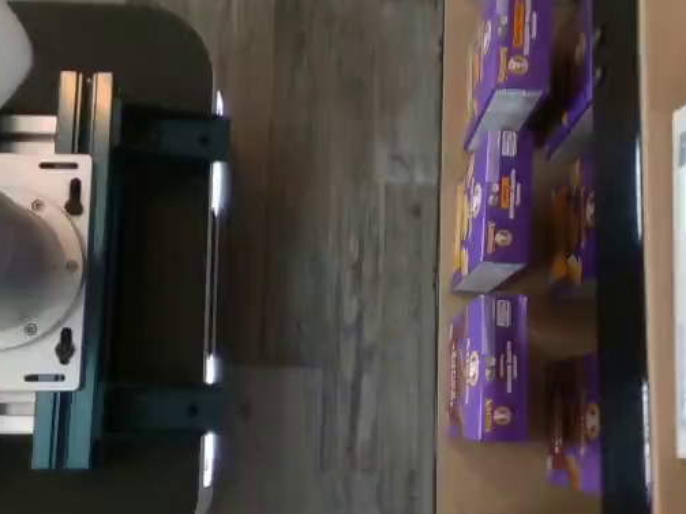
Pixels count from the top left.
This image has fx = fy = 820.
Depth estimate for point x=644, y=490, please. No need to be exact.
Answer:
About 328mm.
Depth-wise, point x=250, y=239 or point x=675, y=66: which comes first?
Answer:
Point x=675, y=66.
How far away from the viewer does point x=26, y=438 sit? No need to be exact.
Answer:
About 688mm.
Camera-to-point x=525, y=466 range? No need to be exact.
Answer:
About 955mm.
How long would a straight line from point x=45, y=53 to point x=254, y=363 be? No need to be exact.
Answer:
About 457mm.
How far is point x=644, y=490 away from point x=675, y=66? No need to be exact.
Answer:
About 177mm.
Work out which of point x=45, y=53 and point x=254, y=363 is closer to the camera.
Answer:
Point x=45, y=53.
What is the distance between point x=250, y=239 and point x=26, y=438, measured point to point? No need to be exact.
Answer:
About 447mm.
